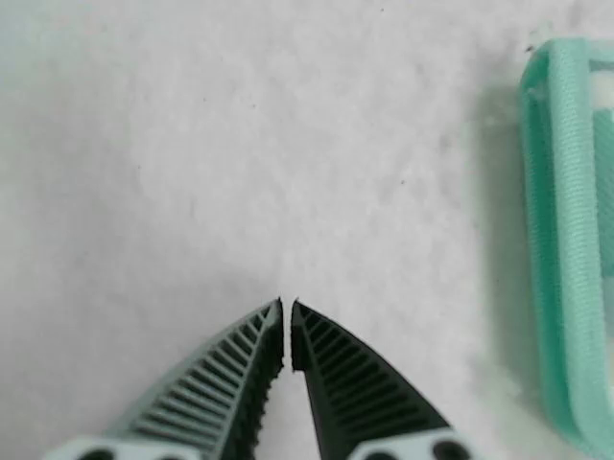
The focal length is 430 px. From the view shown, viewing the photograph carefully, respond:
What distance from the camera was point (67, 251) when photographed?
0.632ft

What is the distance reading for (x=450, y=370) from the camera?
6.89 inches

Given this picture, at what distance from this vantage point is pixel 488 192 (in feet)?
0.62

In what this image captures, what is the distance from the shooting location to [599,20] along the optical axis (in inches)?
7.77

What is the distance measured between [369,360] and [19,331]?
162 millimetres

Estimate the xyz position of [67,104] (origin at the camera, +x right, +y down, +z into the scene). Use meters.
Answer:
(-0.114, -0.059, 0.207)

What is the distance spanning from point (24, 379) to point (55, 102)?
126mm

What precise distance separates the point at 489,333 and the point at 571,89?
0.10m

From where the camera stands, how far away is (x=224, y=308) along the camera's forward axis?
18.3 cm

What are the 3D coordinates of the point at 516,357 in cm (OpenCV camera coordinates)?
(8.4, 5.2, 17.5)

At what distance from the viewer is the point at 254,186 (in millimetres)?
194

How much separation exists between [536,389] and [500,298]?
3.7 cm

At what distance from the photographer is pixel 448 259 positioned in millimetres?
184

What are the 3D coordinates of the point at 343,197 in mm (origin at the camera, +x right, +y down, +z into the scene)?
(17, -13, 191)

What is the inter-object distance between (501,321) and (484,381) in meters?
0.03

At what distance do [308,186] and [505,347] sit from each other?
105mm

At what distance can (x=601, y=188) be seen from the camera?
0.17 metres

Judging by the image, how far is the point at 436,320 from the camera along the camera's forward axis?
0.589 feet
